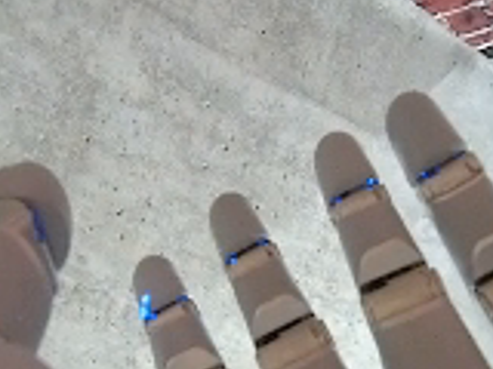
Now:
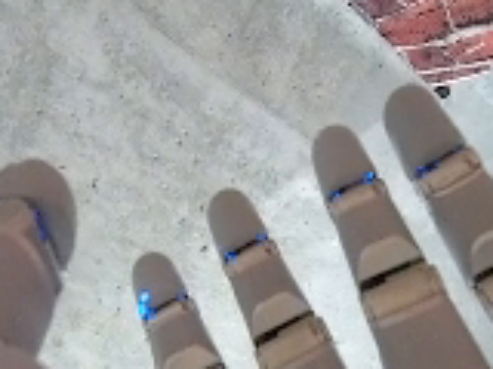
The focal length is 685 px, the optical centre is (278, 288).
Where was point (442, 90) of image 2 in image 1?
[489, 51]
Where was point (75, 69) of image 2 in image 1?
[117, 91]
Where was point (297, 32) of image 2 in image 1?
[331, 17]
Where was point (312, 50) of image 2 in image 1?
[349, 33]
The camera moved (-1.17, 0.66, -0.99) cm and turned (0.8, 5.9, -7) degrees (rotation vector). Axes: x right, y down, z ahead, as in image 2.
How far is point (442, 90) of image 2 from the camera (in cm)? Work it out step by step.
In image 1: (489, 51)
Lens distortion: small, but non-square pixels can throw off triangulation
Depth by eye ≈ 117.3 cm
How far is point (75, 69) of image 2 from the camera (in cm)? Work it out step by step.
In image 1: (117, 91)
Lens distortion: small, but non-square pixels can throw off triangulation
Depth by eye ≈ 88.0 cm
